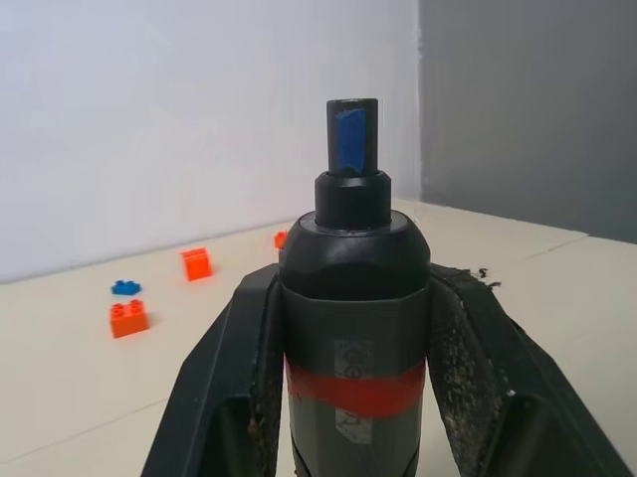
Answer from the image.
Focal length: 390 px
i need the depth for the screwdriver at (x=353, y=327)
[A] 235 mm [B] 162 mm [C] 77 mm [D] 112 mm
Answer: C
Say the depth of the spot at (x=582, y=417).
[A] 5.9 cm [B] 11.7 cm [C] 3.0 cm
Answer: A
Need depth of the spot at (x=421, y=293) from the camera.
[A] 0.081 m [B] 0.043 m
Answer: A
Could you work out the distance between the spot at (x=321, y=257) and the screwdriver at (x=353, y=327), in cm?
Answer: 1.5 cm
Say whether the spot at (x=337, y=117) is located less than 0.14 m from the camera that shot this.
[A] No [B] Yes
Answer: B
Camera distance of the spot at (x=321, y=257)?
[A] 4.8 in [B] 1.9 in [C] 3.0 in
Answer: C
